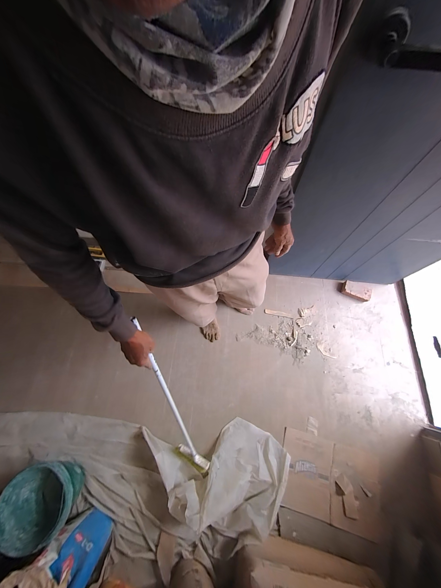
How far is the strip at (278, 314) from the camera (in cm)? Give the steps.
Edges: (264, 311), (292, 316)
Physical size ≈ 18.0 cm
Apparent size = √((292 − 264)² + (316 − 311)²) = 28 px
Focal length ≈ 200 px
Distance = focal length × physical size / apparent size = 200 × 18.0 / 28 = 128.6 cm
